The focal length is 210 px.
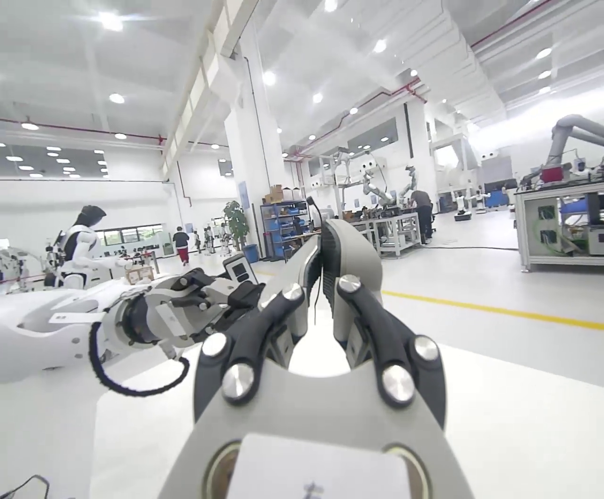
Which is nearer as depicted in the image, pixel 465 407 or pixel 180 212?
pixel 465 407

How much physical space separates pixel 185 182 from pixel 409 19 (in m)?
7.344

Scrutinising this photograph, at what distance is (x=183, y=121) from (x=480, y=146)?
9038 millimetres

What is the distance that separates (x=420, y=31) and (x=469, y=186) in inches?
181.26

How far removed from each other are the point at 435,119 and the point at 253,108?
18.710ft

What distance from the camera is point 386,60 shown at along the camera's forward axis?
16.926 feet

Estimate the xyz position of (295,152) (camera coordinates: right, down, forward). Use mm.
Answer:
(-918, -2960, 7710)

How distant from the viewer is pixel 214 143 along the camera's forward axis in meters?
7.241

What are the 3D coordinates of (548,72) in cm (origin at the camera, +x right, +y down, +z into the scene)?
(590.3, -418.0, 541.9)

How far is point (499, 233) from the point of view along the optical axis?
4.318 m

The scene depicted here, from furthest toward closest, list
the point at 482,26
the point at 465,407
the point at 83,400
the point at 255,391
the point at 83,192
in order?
the point at 83,192 > the point at 482,26 > the point at 83,400 > the point at 465,407 > the point at 255,391

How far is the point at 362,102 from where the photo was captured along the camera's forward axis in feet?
21.829

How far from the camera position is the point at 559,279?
2150 millimetres

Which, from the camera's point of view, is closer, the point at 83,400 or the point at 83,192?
the point at 83,400

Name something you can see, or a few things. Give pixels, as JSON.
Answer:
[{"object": "zip tie", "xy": [315, 301]}]

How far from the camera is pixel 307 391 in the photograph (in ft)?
0.216

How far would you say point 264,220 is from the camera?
482.9cm

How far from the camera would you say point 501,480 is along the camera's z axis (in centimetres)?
24.8
